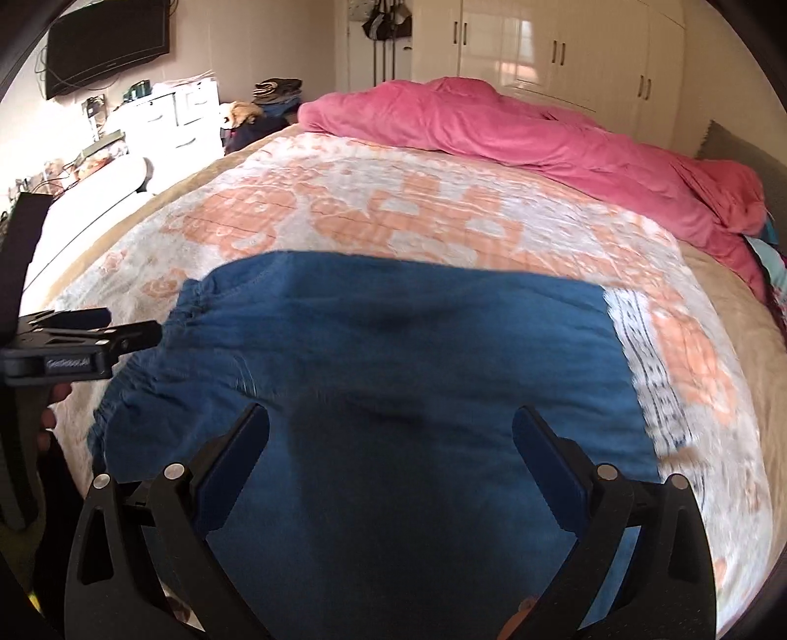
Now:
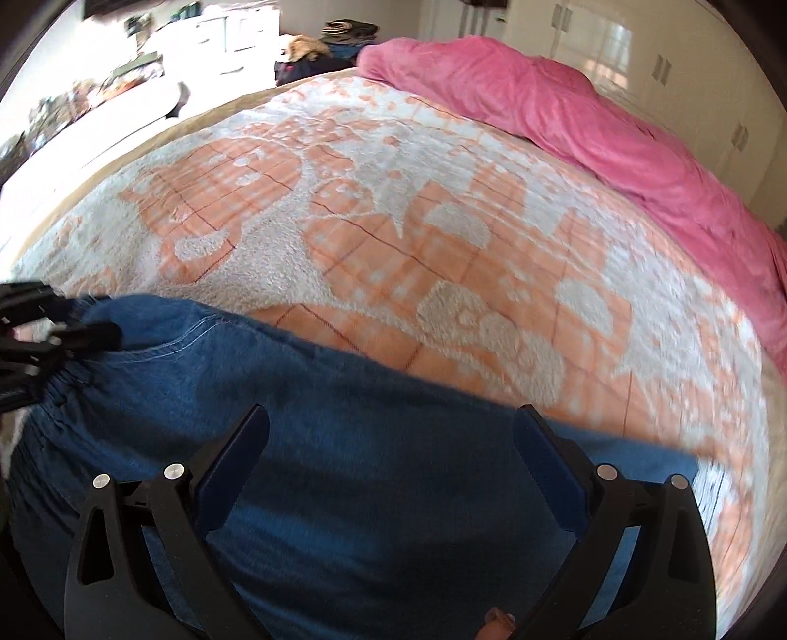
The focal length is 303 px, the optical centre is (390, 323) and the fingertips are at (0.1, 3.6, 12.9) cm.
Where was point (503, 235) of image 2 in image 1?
[427, 206]
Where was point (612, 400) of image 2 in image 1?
[514, 263]
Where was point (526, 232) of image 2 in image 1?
[442, 203]
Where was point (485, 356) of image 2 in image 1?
[428, 254]
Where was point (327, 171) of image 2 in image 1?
[313, 195]
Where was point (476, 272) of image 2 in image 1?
[414, 224]
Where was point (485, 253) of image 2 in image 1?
[418, 216]
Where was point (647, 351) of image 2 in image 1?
[537, 241]
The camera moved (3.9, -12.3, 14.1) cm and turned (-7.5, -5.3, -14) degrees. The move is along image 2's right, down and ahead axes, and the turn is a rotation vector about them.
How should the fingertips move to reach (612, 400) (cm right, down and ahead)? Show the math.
In image 1: (514, 263)
Lens distortion: too large to triangulate
Depth by eye ≈ 16.0 cm
Right of the camera ≈ 15.0 cm
Down from the camera ≈ 5.2 cm
Offset = (right, down, depth) − fingertips = (15.0, 5.2, 16.0) − (0.1, 3.6, 12.9) = (14.9, 1.6, 3.1) cm
Would the fingertips close on that exact spot? no
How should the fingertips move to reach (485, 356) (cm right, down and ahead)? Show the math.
In image 1: (428, 254)
Lens distortion: small
Without the rotation = (428, 254) rotated by (7.5, 5.3, 14) degrees = (480, 225)
Disparity in y = 225 − 356 = -131 px
Pixels from centre = 225 − 323 = -98 px
Depth = (focal length × move down − pixels from centre × move ahead) / disparity = (303 × (-12.3) − (-98) × 14.1) / (-131) = (-3726.9 − (-1381.8)) / (-131) = -2345.1 / (-131) = 17.9 cm
Right of the camera ≈ 5.8 cm
Down from the camera ≈ 2.0 cm
Offset = (right, down, depth) − fingertips = (5.8, 2.0, 17.9) − (0.1, 3.6, 12.9) = (5.7, -1.6, 5.0) cm
Would the fingertips close on that exact spot? no
